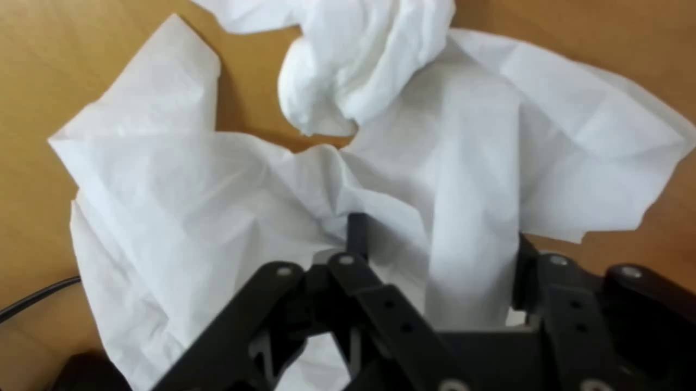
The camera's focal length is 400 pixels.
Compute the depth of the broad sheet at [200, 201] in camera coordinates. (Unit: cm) It's roughly 14.2 cm from the lens.
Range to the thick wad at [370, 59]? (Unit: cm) Estimated at 10.8 cm.
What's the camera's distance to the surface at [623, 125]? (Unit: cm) Looks like 13.4 cm.
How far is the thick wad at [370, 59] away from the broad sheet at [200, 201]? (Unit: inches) The distance is about 3.1 in.
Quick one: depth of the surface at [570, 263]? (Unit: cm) Around 12.5 cm.
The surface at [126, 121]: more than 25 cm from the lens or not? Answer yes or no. no
